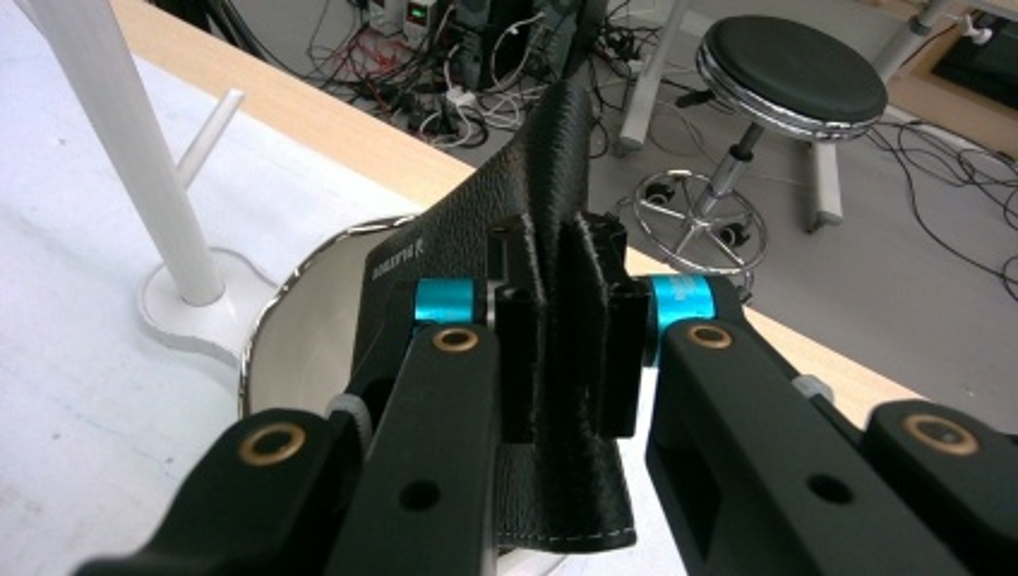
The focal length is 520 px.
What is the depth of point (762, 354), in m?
0.072
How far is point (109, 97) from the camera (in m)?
0.172
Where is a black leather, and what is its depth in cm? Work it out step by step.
Location: (779, 56)
Opposite edges: (715, 26), (882, 110)
Span in the image = √((882 − 715)² + (110 − 26)²) = 187 px
Actual span ≈ 28.9 cm
Depth = focal length × actual span ÷ span in the image = 520 × 28.9 ÷ 187 = 80.4 cm
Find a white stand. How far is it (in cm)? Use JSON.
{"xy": [200, 310], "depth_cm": 25.9}
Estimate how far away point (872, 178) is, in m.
1.552
